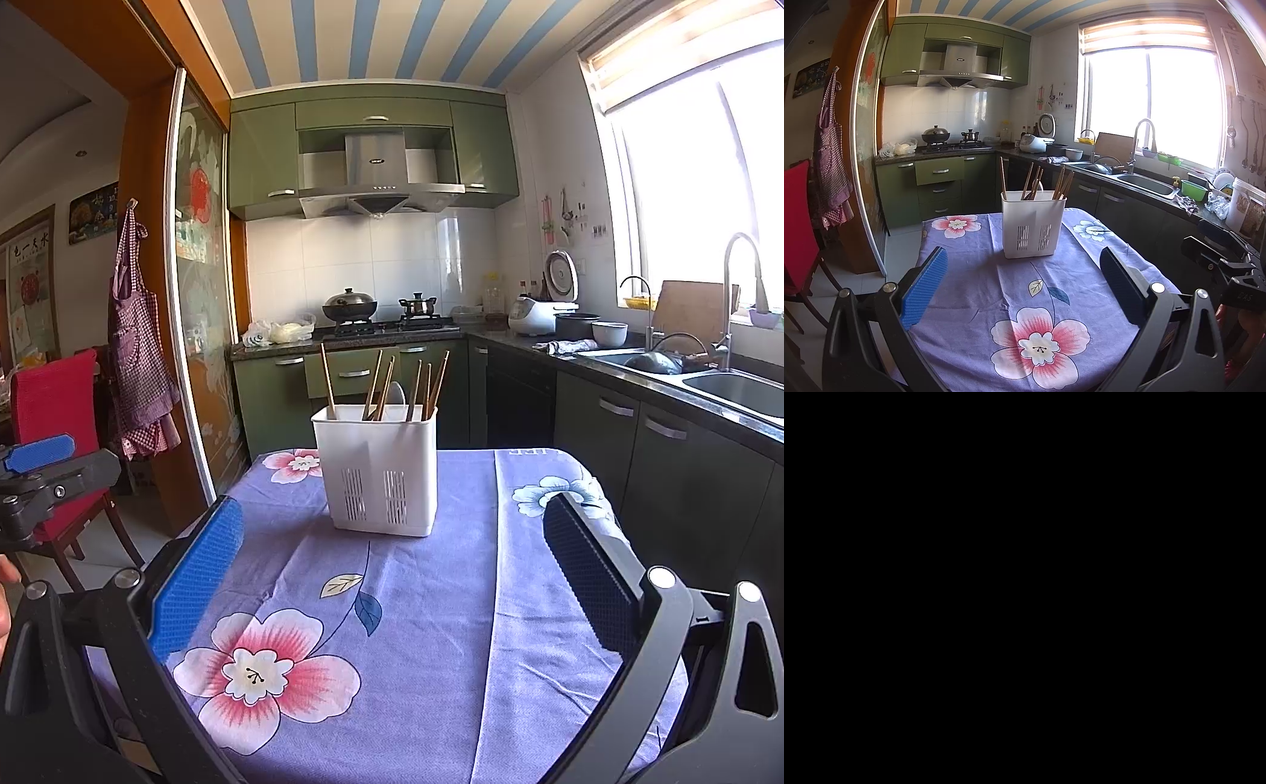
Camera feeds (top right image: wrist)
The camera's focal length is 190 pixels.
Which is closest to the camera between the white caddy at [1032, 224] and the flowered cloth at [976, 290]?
flowered cloth
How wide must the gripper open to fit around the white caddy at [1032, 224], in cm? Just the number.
13.8
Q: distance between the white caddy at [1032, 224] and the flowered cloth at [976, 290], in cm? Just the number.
18.9
